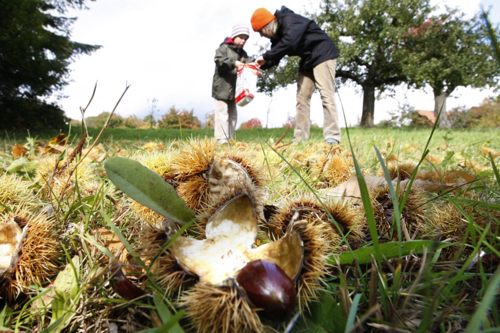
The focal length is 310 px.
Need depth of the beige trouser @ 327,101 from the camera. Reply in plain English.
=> I'd say 299.4 cm.
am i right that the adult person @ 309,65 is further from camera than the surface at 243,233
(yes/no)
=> yes
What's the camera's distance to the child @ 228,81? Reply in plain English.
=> 349.1 cm.
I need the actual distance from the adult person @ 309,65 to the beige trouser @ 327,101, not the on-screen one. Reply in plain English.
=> Estimated: 41.3 cm.
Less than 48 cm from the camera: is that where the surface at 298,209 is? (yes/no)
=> no
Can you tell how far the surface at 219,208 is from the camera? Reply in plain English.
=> Roughly 67.5 cm from the viewpoint.
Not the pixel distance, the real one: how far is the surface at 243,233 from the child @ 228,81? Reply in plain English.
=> The distance is about 303.1 cm.
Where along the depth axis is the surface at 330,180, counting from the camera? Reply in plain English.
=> Depth: 107.4 cm.
